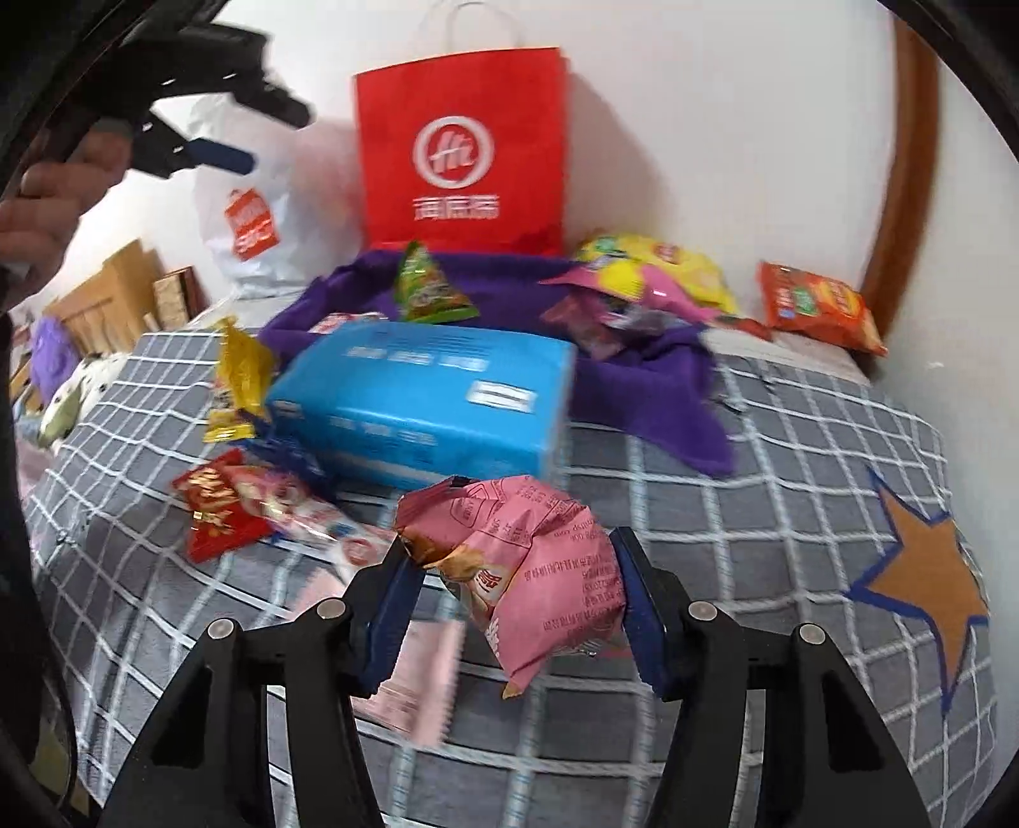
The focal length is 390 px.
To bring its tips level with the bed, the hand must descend 4.7cm.
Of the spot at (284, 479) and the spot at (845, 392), the spot at (845, 392) is lower.
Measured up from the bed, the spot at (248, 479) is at 2.7cm.
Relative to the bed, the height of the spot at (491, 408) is 5.5cm.
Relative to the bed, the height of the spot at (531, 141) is 15.9cm.
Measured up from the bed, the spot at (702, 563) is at 0.0cm.
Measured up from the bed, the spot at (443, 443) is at 4.6cm.
